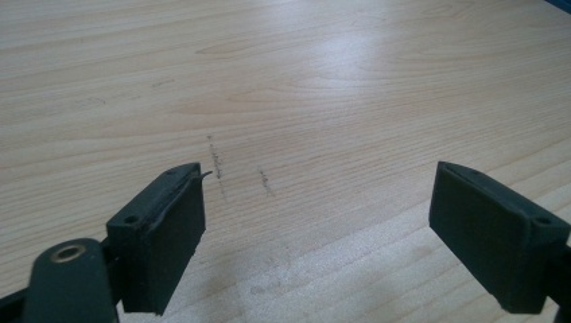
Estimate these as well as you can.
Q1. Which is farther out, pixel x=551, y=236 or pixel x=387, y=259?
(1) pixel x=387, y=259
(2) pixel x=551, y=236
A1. (1) pixel x=387, y=259

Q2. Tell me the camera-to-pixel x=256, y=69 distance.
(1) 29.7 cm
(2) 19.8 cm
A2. (2) 19.8 cm

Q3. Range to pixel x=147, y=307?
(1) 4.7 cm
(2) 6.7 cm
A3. (2) 6.7 cm

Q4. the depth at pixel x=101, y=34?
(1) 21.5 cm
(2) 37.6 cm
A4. (1) 21.5 cm

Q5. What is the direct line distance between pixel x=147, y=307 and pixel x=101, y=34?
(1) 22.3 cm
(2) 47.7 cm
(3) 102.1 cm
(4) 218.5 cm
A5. (1) 22.3 cm

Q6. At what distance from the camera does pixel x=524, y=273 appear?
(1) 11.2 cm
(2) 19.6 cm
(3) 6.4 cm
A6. (3) 6.4 cm

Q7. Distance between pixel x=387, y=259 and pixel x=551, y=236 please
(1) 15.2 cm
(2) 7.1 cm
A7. (2) 7.1 cm

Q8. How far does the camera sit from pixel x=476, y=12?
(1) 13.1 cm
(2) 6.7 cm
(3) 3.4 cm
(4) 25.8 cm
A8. (4) 25.8 cm

